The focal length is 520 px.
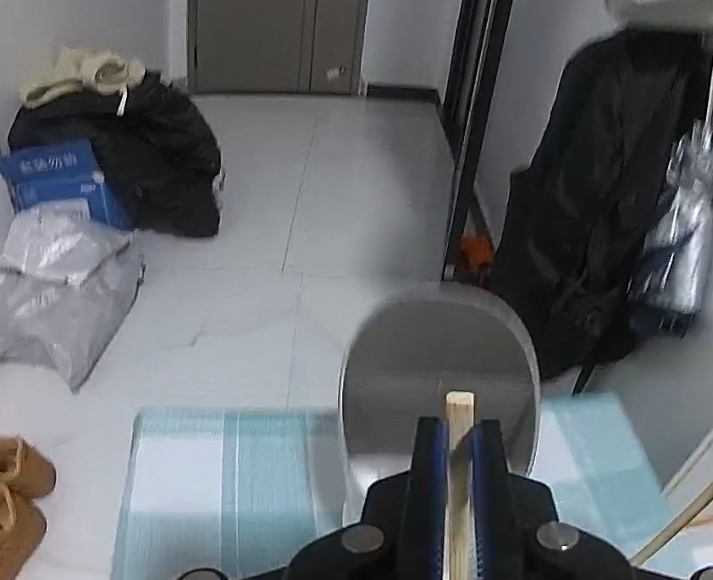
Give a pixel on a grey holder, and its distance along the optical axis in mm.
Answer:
[439, 375], 291 mm

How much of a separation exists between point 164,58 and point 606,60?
2.239 meters

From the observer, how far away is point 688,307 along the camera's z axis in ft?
1.450

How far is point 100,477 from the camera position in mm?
815

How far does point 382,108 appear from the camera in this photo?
7.543 feet

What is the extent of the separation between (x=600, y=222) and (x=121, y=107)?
1085 millimetres

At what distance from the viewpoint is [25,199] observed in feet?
3.657

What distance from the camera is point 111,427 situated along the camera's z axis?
0.899 meters

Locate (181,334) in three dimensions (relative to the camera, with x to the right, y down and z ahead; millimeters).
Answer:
(-391, 94, 1111)

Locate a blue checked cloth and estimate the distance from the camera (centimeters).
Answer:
[218, 493], 37.3 centimeters

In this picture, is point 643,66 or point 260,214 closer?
point 643,66

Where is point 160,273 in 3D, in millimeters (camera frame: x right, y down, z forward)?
(-505, -44, 1272)

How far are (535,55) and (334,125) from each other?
1.212 metres

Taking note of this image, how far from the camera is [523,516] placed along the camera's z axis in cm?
8.0

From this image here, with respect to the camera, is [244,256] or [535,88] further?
[244,256]

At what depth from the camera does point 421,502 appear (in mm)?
84

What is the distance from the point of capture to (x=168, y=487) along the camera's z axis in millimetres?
372

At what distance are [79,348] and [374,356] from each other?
2.866 ft

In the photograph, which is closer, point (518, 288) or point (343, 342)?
point (518, 288)
